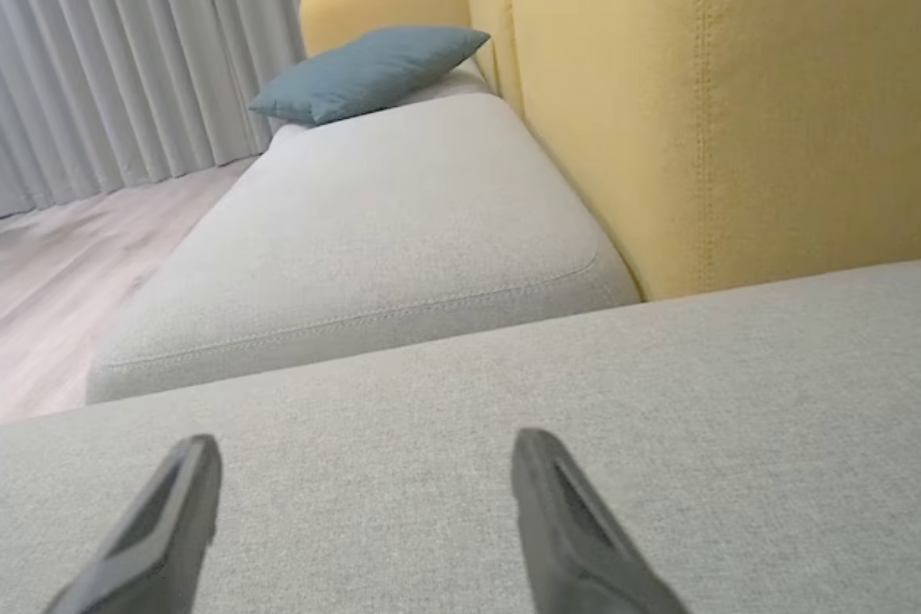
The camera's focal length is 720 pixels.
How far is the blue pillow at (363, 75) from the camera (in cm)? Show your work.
True span ≈ 52.4 cm
Edge pixels: (273, 116), (469, 28)
Apparent span = √((469 − 273)² + (116 − 28)²) = 215 px
Distance from the camera = focal length × true span ÷ apparent span = 720 × 52.4 ÷ 215 = 175.5 cm
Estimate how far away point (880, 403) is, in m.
0.31
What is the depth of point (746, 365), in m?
0.36
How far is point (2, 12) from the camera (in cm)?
356.5
